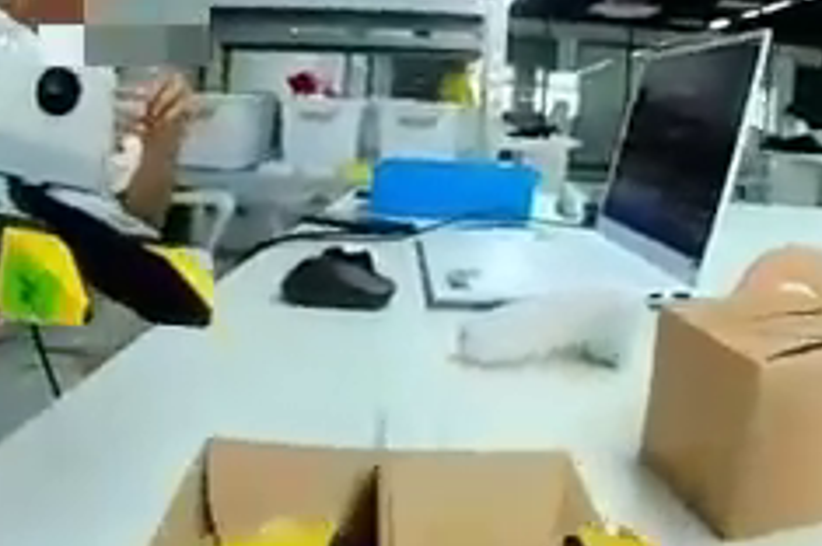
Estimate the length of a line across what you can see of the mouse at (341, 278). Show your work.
True span: about 9.1 cm
Opposite edges: (289, 273), (394, 284)
Span in the image = sqrt((394 - 289)^2 + (284 - 273)^2) = 106 px
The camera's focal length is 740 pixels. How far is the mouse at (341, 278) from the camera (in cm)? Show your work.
Distance from the camera = focal length * true span / span in the image = 740 * 9.1 / 106 = 63.5 cm
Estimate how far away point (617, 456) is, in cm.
36.0
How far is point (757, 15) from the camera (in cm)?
531.7
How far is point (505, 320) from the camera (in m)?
0.498
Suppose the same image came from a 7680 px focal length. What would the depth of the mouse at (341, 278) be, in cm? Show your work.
Distance from the camera = focal length * true span / span in the image = 7680 * 9.1 / 106 = 659.3 cm
